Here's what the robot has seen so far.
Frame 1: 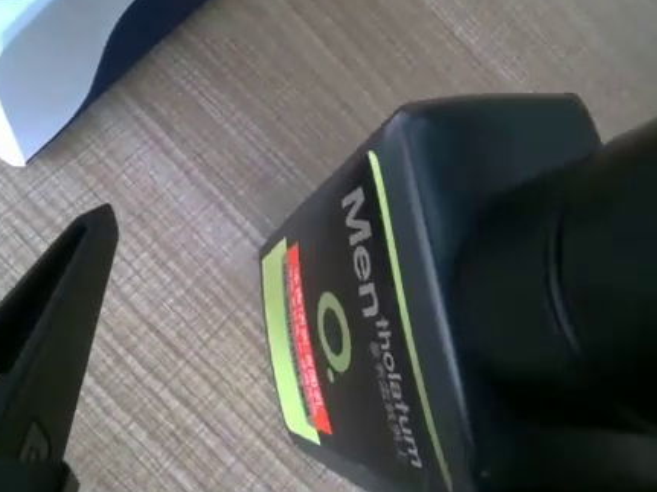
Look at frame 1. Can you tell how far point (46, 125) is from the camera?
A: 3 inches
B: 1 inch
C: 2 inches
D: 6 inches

D

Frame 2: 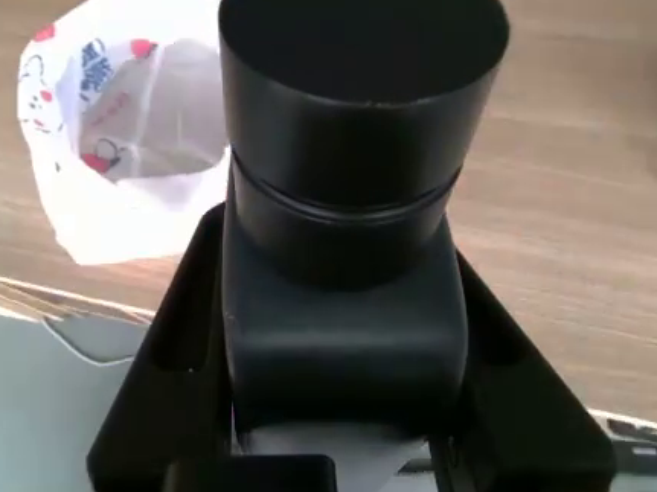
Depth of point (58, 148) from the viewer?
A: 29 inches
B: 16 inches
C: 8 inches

B

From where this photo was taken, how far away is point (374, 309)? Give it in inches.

3 inches

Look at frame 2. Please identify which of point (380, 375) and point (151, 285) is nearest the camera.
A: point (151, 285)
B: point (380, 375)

B

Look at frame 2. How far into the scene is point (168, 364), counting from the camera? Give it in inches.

3 inches

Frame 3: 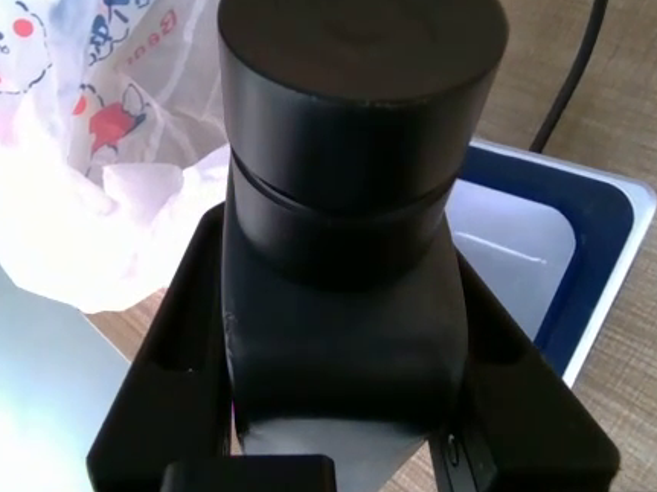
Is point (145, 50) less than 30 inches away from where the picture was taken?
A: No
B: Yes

B

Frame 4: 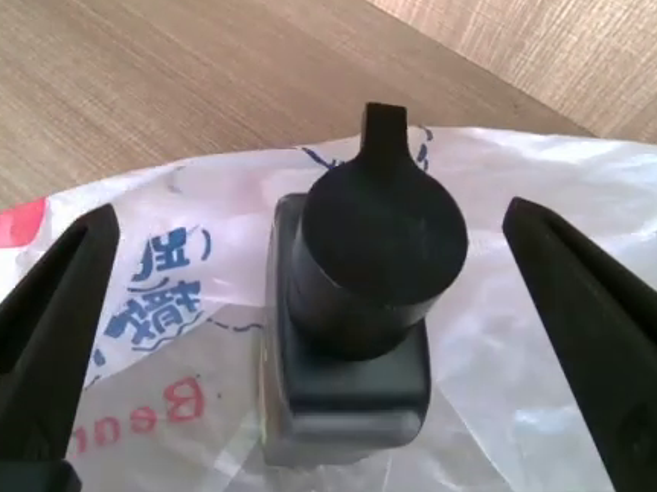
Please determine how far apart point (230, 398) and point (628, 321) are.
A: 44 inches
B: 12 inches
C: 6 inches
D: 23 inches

C

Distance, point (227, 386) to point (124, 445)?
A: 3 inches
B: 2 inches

B

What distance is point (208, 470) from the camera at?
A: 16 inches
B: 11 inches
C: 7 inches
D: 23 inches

C

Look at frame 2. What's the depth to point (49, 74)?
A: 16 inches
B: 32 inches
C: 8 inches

A

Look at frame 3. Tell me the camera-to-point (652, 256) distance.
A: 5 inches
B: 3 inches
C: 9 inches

C

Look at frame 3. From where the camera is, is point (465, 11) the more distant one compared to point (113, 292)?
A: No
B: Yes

A

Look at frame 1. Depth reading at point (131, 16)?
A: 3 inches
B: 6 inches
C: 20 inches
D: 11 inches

B

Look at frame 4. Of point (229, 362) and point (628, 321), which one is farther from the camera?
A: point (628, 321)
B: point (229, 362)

B

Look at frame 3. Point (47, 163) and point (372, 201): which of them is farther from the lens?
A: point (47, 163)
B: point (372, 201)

A

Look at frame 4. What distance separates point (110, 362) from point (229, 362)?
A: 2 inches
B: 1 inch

A

